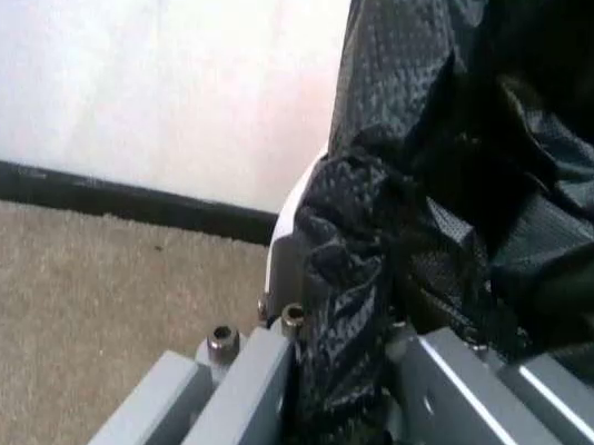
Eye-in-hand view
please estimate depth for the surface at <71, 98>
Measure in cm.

Around 40.1 centimeters

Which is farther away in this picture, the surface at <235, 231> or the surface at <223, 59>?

The surface at <235, 231>

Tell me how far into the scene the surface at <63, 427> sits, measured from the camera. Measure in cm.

Around 38.0 centimeters

